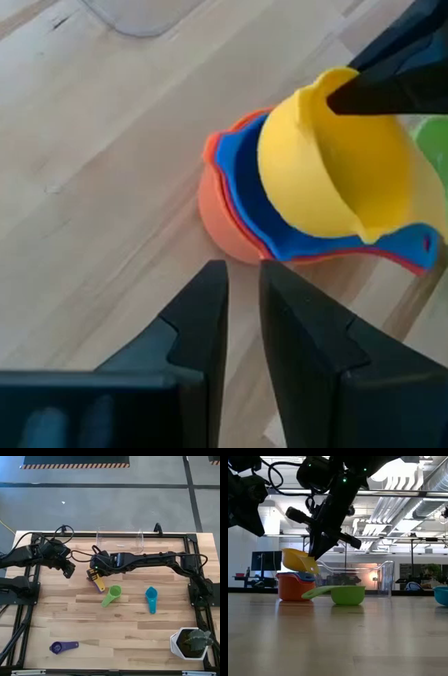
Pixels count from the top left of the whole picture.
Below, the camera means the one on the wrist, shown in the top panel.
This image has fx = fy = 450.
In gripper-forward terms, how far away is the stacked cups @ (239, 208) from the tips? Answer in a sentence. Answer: Counting only the direction the gripper points, the stacked cups @ (239, 208) is ahead of the jaw tips by 0.105m.
